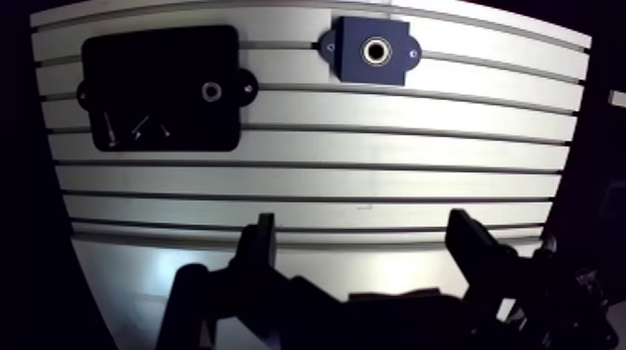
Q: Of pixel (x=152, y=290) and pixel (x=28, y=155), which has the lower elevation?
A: Pixel (x=152, y=290).
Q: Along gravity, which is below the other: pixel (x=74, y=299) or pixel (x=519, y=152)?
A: Pixel (x=519, y=152).
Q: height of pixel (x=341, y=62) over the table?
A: 2.3 centimeters.
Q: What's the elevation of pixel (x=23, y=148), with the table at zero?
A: 4.7 centimeters.
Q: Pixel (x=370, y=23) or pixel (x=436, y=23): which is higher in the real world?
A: Pixel (x=370, y=23).
